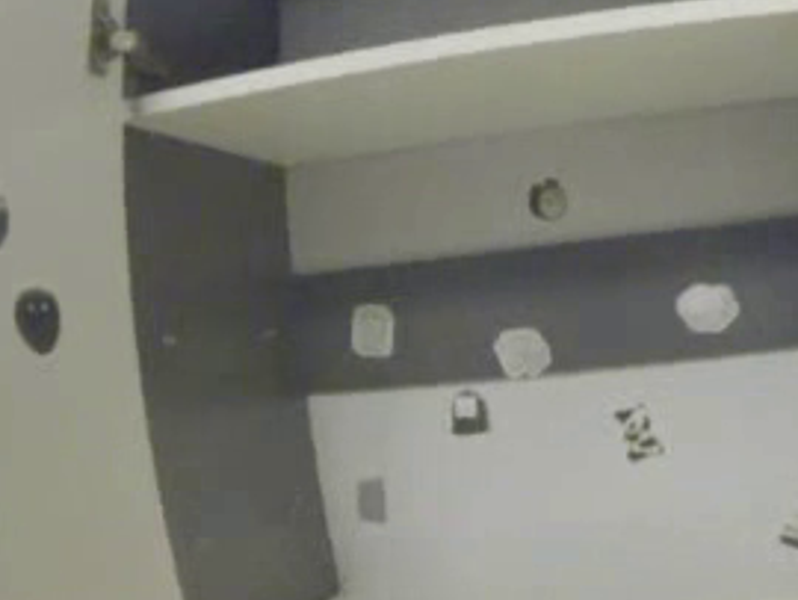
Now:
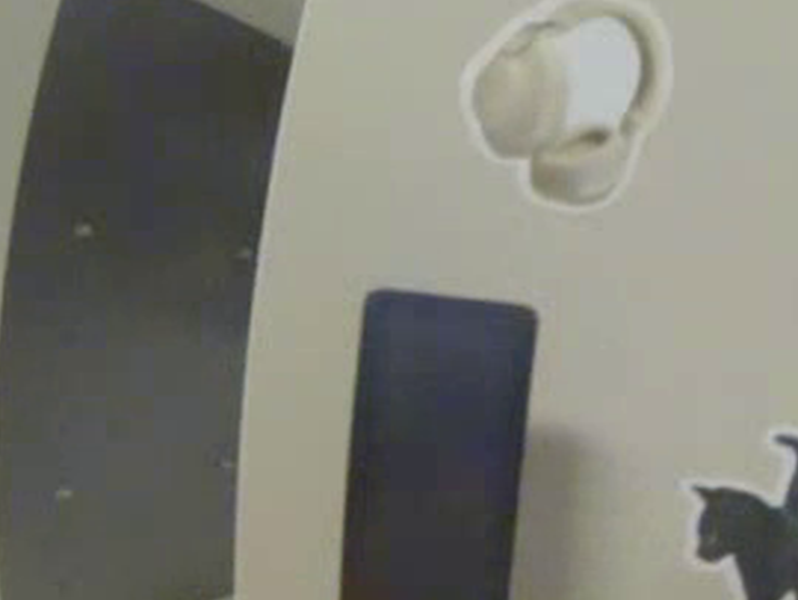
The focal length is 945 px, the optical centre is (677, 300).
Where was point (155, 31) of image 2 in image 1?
[182, 176]
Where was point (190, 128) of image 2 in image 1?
[224, 245]
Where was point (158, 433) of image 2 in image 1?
[253, 481]
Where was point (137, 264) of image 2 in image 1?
[211, 355]
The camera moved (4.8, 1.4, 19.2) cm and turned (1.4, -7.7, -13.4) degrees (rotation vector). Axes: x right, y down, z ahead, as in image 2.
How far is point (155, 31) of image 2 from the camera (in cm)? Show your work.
Same point in image 1: (182, 176)
Lens distortion: too large to triangulate
Depth ~ 44.0 cm
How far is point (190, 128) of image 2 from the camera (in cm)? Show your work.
Same point in image 1: (224, 245)
Lens distortion: too large to triangulate
Depth ~ 49.0 cm
